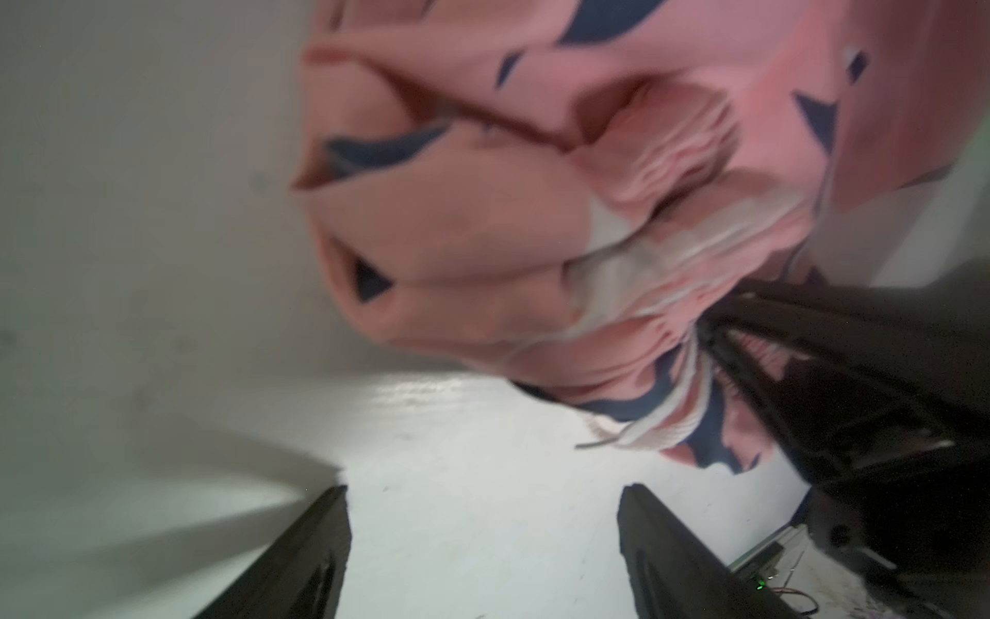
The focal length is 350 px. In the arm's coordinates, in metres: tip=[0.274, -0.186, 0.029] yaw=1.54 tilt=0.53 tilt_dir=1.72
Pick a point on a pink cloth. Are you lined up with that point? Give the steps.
Pink cloth: pixel (510, 125)
Spot straight below the gripper: (460, 452)
Offset right in the picture ≈ 0.003 m
Offset up in the picture ≈ 0.087 m
Picture right, in the arm's axes = (cos(yaw), sin(yaw)) = (cos(1.54), sin(1.54)) = (0.031, 1.000)
Picture up, in the arm's axes = (-sin(yaw), cos(yaw)) = (-1.000, 0.031)
Move = offset right × picture right + offset up × picture up = 0.003 × (0.031, 1.000) + 0.087 × (-1.000, 0.031) = (-0.087, 0.006) m
Goal = tip + move = (0.274, -0.186) + (-0.087, 0.006) = (0.187, -0.180) m
Distance to move = √((-0.087)² + 0.006²) = 0.087 m
Lined up (within 0.02 m)? 0.087 ≥ 0.02, so no
